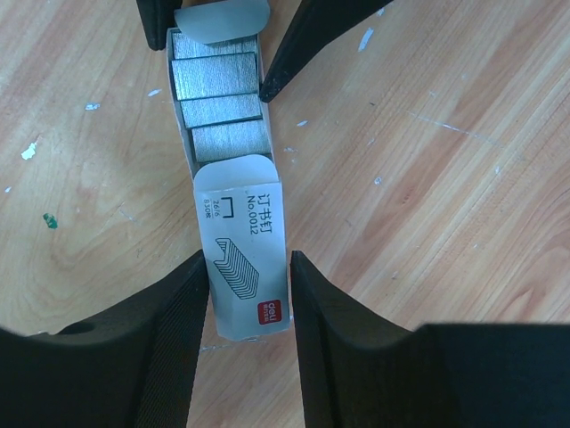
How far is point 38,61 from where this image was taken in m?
0.118

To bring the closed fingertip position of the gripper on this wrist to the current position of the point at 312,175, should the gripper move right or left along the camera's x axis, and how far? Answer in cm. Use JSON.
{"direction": "right", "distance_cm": 2.5}

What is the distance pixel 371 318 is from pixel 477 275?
0.124 meters

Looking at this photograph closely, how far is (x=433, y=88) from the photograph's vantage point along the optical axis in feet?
0.506

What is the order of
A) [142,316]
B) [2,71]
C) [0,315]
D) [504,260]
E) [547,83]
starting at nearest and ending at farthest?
[142,316], [2,71], [0,315], [547,83], [504,260]

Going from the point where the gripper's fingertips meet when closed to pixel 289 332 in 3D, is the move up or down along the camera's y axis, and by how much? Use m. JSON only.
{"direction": "down", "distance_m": 0.034}

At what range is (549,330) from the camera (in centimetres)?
3.5

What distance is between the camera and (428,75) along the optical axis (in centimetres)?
15.2

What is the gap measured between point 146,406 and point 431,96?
0.145m

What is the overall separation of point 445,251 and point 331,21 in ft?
0.421

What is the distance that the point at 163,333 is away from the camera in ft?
0.270

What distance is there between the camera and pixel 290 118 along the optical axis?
5.66 inches

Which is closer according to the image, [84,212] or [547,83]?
[84,212]

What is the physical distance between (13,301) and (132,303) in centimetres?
8.0

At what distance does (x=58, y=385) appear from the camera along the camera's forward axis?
4.6 cm

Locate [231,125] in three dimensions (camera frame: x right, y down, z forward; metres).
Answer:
(-0.018, -0.029, 0.124)

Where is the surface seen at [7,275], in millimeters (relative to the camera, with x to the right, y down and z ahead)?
(-102, 22, 135)

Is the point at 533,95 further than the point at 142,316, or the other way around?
the point at 533,95

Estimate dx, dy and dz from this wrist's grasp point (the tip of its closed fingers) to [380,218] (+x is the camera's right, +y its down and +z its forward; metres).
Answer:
(0.055, -0.017, 0.017)

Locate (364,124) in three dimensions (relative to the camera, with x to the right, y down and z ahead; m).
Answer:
(0.031, -0.035, 0.152)

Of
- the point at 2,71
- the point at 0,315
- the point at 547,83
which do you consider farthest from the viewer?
the point at 547,83

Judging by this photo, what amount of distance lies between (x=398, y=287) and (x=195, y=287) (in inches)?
3.93

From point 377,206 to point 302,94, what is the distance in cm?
5.6

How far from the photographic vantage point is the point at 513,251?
7.39 inches

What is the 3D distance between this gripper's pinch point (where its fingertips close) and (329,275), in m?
0.039

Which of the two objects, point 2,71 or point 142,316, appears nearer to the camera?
point 142,316

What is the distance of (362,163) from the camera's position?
15.6cm
